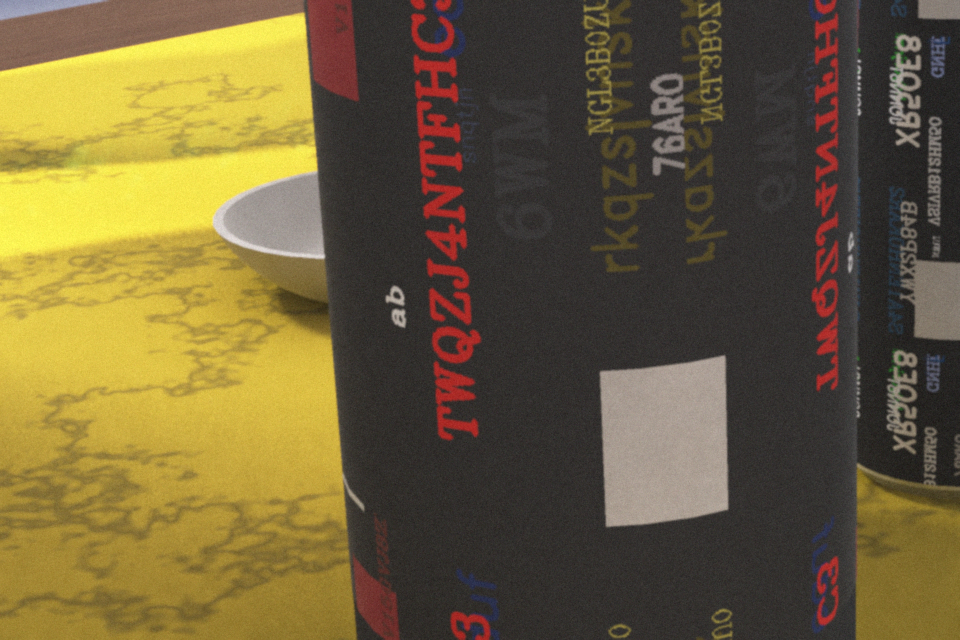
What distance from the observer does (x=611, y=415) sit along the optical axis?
33.1 cm

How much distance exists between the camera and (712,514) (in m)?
0.339

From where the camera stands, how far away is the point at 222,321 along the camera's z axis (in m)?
0.642

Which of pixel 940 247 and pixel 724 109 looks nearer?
pixel 724 109

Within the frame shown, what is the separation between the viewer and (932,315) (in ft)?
1.583

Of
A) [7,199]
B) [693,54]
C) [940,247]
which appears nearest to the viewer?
[693,54]

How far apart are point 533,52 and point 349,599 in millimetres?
188

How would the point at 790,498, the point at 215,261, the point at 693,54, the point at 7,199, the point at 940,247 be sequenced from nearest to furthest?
the point at 693,54 → the point at 790,498 → the point at 940,247 → the point at 215,261 → the point at 7,199

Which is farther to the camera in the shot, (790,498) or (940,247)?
(940,247)

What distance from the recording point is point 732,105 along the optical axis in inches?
12.58

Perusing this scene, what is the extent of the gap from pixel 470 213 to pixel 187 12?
505.4 centimetres

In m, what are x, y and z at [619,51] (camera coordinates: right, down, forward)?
(0.020, -0.038, 0.312)

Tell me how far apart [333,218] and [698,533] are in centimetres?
7.6

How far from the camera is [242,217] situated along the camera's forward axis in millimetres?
673

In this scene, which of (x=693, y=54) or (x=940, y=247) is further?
(x=940, y=247)

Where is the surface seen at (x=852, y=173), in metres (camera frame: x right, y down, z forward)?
(0.059, -0.023, 0.348)

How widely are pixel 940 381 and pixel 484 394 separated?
183mm

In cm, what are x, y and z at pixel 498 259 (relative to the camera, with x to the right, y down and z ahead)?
(0.3, -0.9, 32.5)

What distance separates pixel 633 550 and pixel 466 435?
31mm

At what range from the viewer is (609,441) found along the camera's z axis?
13.08 inches

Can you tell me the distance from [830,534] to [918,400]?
0.139 metres

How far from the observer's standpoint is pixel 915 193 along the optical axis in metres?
0.475

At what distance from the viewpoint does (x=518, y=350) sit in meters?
0.329
